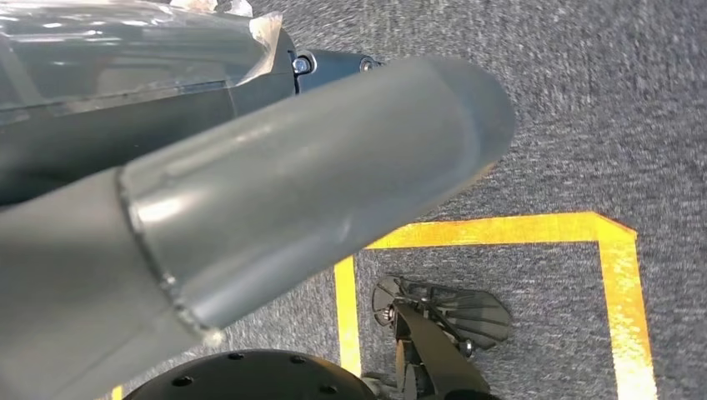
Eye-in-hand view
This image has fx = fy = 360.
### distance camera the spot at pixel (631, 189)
roughly 14.1 centimeters

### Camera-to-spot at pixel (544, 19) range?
roughly 15.3 centimeters

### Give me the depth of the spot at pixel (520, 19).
roughly 15.7 centimeters

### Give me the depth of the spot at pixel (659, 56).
roughly 13.7 centimeters

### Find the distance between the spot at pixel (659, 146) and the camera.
roughly 13.7 centimeters

